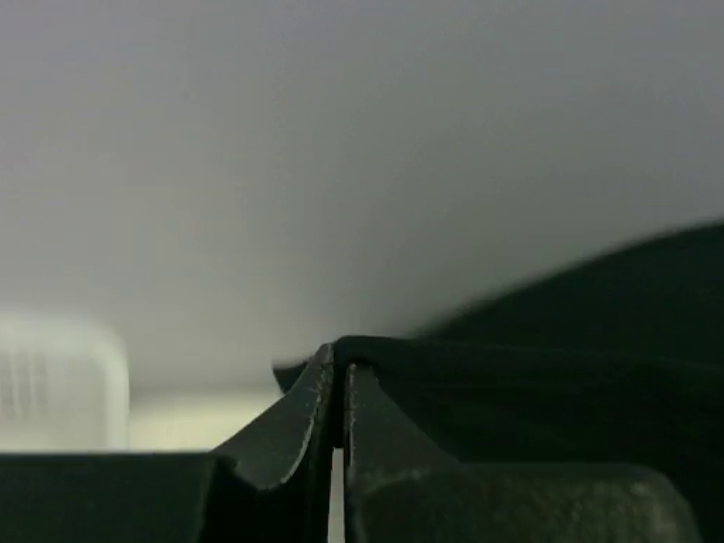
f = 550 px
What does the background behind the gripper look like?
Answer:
It is a plain, blurry grey surface that gets darker toward the upper right.
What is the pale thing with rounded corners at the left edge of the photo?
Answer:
It is a blurry whitish object with faint upright lines on it, possibly a plastic container, but it is too unclear to be sure.
Distance from camera to the spot at (x=7, y=374) minus distance to point (x=106, y=156): what is it, in mm? Number only.
Answer:
81
depth of point (x=484, y=24)
[mm] Number only.
Answer:
274
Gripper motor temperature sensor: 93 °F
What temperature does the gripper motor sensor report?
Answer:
93 °F
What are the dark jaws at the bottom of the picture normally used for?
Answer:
Gripping and picking things up
